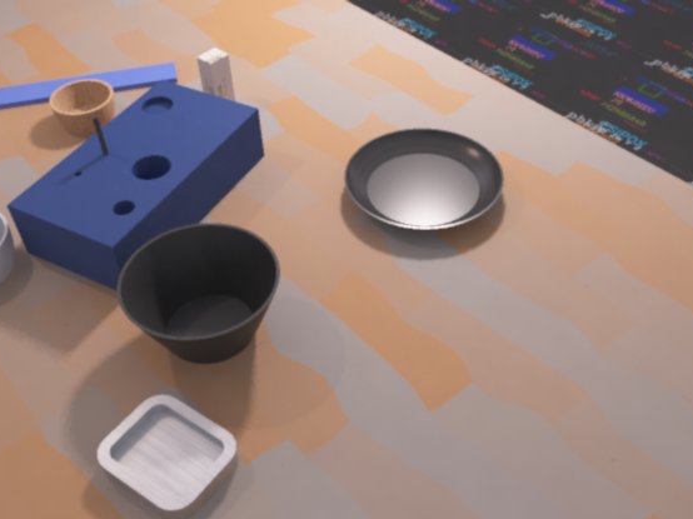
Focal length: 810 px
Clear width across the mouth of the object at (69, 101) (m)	0.05
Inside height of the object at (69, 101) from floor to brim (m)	0.02
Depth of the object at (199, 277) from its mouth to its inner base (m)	0.05
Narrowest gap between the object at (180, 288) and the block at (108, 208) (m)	0.02
